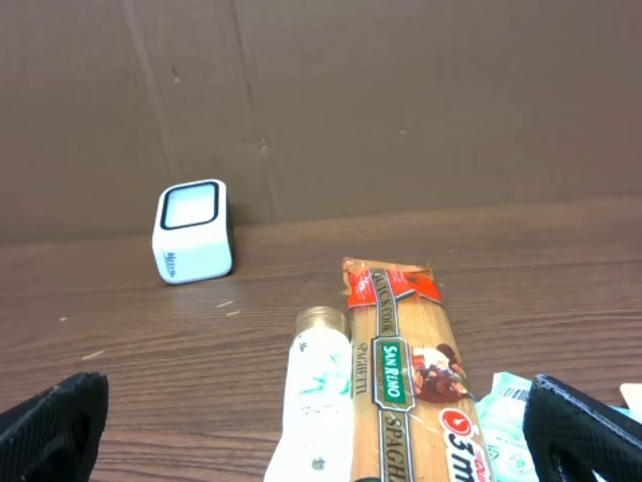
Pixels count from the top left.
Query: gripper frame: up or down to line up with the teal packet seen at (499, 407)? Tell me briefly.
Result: It's down.
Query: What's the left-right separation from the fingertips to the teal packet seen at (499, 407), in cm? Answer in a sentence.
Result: The sideways correction needed to align the end effector with the teal packet seen at (499, 407) is 12.0 centimetres to the right.
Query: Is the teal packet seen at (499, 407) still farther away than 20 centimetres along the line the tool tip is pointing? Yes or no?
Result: no
